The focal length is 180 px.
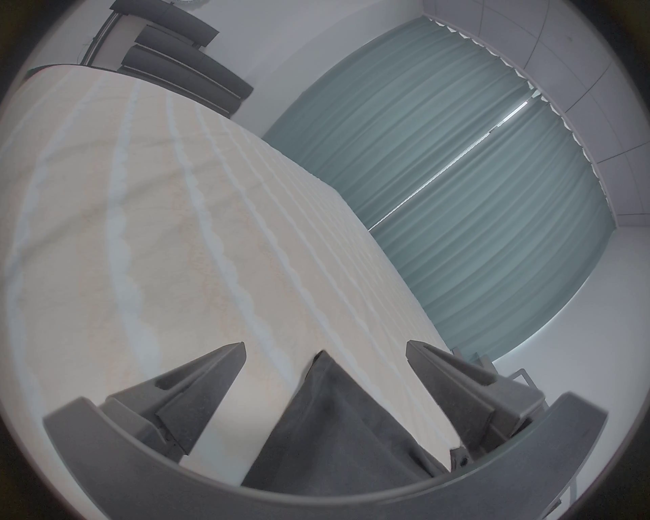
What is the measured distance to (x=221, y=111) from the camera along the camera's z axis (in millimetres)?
1165

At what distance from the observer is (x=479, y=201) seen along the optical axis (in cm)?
104.6

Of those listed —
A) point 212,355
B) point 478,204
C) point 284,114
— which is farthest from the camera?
point 284,114

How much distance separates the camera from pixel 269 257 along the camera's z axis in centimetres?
18.9

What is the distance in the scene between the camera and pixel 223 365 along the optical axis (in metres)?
0.069

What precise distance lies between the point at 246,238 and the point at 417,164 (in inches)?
59.40

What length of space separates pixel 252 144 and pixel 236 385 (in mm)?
520

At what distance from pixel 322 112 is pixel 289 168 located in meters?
1.482

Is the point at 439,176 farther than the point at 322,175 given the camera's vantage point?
No

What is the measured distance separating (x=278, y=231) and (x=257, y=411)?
20.4 cm

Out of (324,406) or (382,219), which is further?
(382,219)

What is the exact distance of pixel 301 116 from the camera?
1.549 metres

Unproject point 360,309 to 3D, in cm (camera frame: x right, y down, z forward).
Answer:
(6.0, 8.3, 28.2)

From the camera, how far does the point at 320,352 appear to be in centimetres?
15.0

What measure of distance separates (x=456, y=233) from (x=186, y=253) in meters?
1.554

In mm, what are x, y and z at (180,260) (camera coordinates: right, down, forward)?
(-102, 1, 105)

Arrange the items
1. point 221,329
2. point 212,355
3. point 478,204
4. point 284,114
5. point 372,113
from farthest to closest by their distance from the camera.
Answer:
point 284,114
point 372,113
point 478,204
point 221,329
point 212,355

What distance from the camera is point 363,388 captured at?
0.165 metres

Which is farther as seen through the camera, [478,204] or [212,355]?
[478,204]

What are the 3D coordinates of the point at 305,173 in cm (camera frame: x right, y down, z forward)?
(-7.9, -37.2, 71.5)

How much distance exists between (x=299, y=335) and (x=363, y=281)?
10.34 inches

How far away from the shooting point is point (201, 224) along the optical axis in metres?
0.138

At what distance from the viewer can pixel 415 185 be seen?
4.042 feet
